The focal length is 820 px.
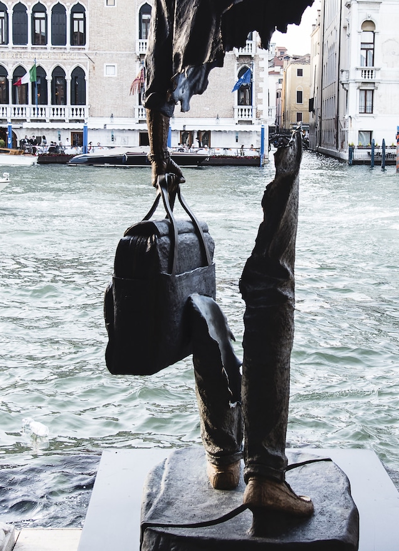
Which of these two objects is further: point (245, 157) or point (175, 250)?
point (245, 157)

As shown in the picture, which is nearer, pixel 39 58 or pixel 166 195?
pixel 166 195

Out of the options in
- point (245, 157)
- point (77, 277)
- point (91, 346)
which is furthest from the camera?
point (245, 157)

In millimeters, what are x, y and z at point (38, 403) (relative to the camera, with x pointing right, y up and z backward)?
(-986, -780, -5160)

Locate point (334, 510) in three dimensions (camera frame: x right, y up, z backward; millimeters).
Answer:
(359, -621, -2211)

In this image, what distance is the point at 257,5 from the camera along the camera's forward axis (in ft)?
6.53

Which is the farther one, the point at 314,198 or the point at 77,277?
the point at 314,198

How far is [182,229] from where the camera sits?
2186 mm

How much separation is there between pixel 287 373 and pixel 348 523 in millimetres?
424

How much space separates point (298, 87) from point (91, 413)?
6310cm

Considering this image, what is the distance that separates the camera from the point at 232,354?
2.25 m

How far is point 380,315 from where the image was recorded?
7.19 meters

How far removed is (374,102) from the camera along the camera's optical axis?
32319mm

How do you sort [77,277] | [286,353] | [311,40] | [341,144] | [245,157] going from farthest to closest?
[311,40], [341,144], [245,157], [77,277], [286,353]

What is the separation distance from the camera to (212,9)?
6.52ft

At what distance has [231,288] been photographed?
8.42 meters

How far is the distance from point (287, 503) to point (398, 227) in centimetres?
1159

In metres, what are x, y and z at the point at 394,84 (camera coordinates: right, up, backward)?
(7.90, 7.70, -32.15)

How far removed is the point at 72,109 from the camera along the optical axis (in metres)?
32.5

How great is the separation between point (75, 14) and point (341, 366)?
2890 cm

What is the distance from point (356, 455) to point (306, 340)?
368 cm

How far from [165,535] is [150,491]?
0.28 meters

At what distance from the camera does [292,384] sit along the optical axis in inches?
210
